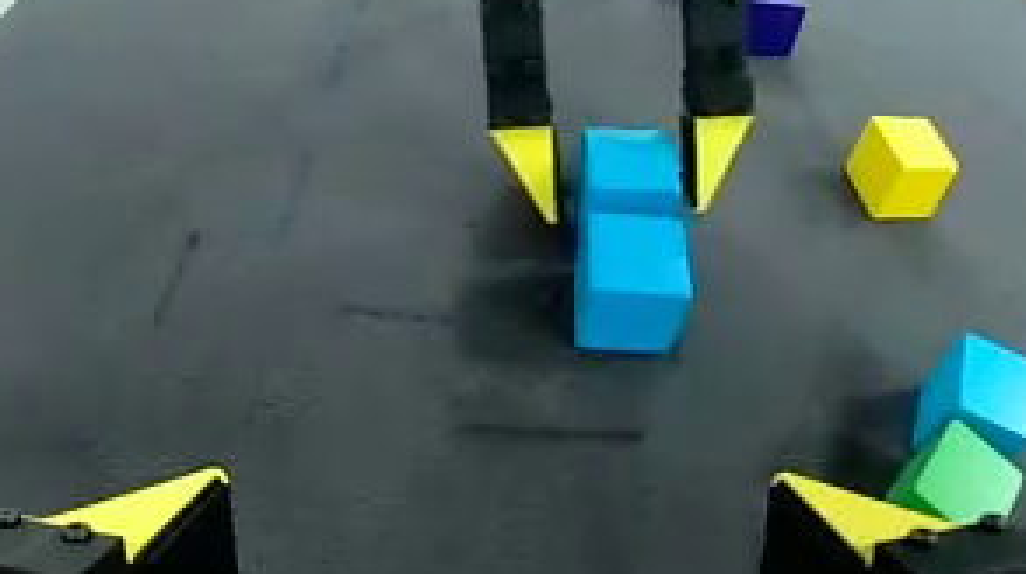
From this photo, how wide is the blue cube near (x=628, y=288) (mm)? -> Around 34 mm, I'd say.
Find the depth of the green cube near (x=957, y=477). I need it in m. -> Roughly 0.161 m.
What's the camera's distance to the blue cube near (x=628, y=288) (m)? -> Its depth is about 0.203 m.
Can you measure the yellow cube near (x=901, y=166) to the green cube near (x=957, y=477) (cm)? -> Straight line: 12.7 cm.
